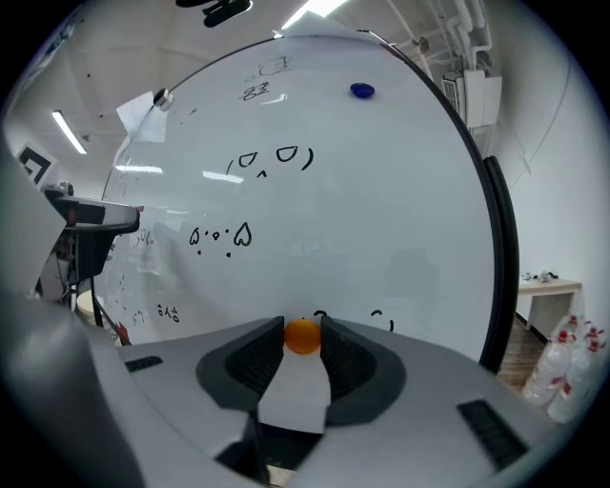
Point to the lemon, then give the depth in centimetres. no lemon in view
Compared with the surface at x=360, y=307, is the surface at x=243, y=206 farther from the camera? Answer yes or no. yes
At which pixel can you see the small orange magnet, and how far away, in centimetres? x=303, y=337, 10cm
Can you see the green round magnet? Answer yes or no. no
